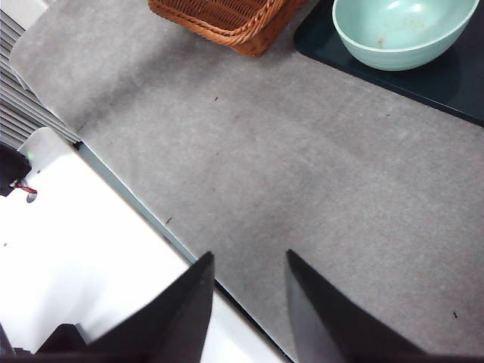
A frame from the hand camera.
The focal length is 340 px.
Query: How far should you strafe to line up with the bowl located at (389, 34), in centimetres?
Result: 14.7 to the right
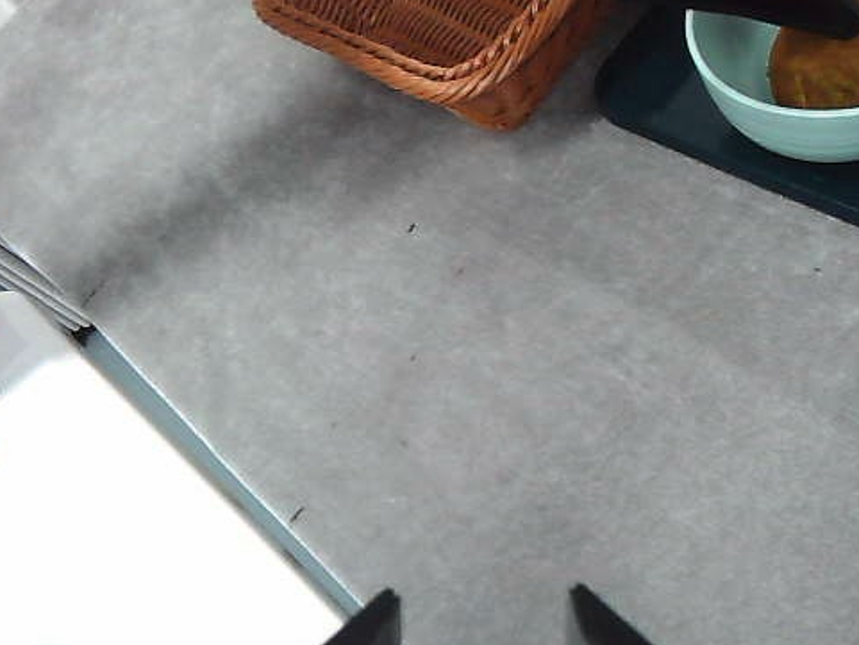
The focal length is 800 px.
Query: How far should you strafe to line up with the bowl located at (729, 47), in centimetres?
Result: 10.4 to the right
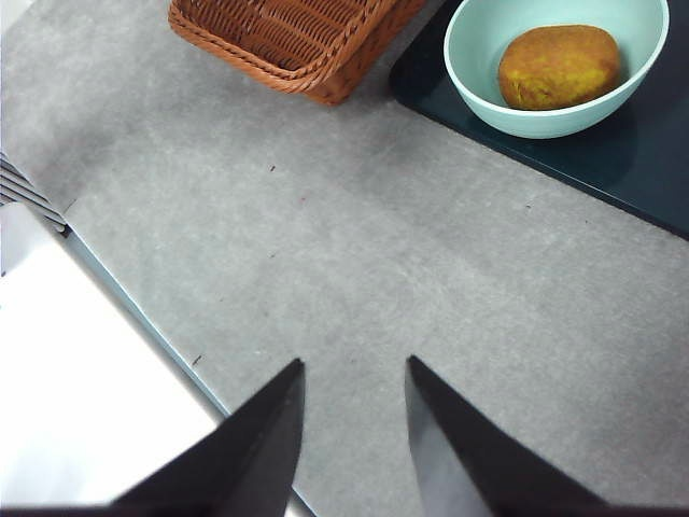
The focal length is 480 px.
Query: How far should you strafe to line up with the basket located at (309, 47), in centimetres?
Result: 3.7 to the left
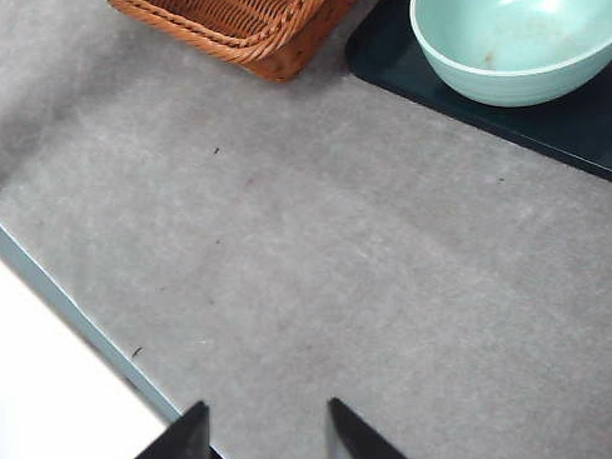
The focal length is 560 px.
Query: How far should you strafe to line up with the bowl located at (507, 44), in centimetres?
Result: 15.2 to the right
